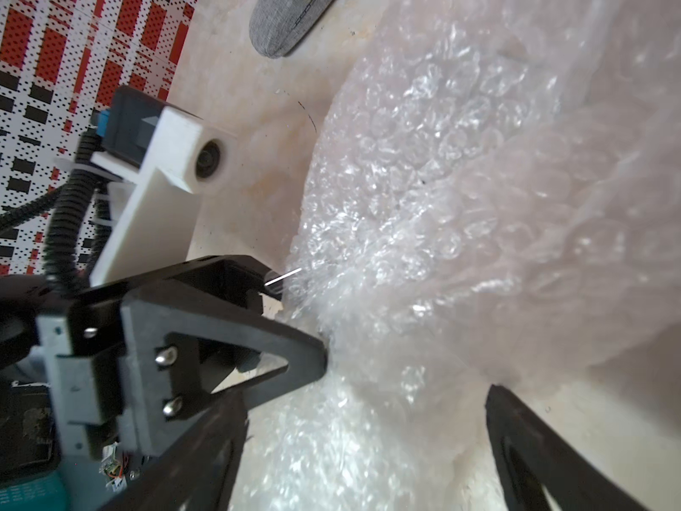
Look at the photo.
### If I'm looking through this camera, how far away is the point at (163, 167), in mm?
143

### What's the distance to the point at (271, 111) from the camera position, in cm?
31.3

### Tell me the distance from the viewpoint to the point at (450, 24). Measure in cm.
9.3

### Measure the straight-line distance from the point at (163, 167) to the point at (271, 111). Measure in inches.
7.9

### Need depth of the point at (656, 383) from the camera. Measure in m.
0.110

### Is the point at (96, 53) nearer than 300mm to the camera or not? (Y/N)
N

